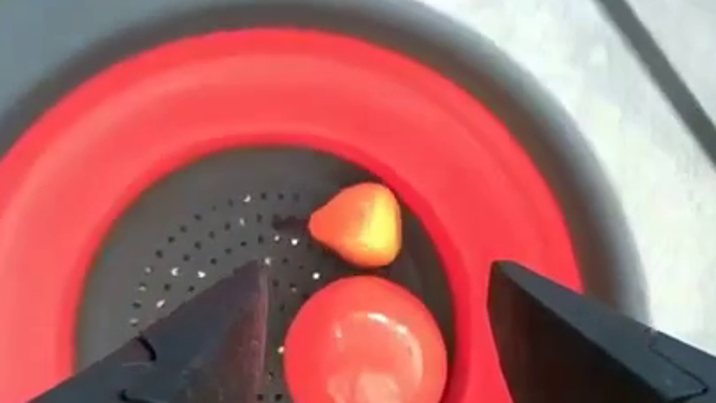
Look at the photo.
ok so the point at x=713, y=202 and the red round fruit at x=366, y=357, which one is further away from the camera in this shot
the point at x=713, y=202

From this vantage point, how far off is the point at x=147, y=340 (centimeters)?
approx. 7.3 cm

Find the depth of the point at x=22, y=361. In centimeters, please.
approx. 16.1 cm

